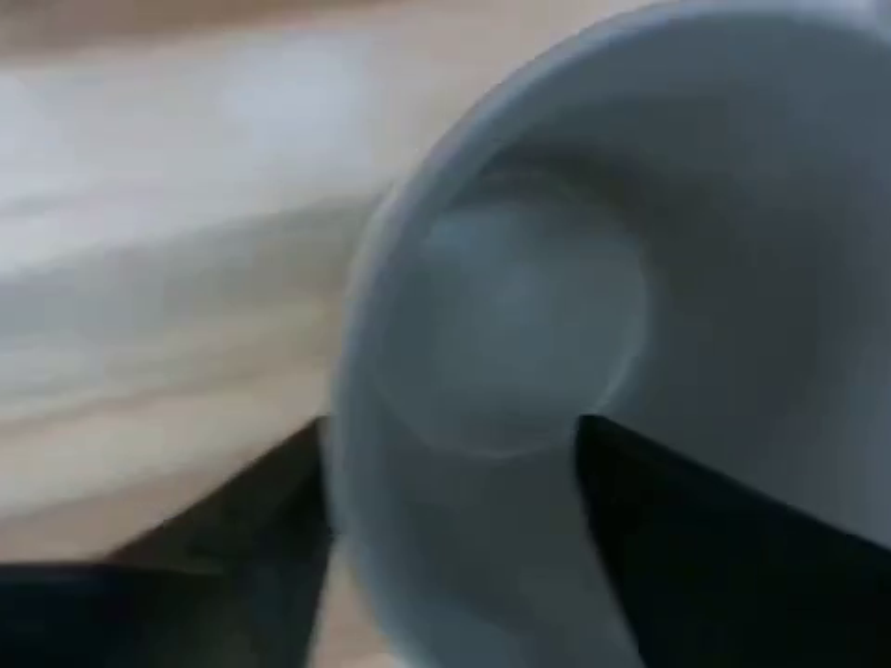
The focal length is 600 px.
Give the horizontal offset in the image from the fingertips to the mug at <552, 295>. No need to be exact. Right by 0.02 m.
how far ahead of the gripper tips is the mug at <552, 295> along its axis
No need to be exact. 0.03 m.
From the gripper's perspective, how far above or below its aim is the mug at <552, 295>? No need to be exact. Up by 0.02 m.
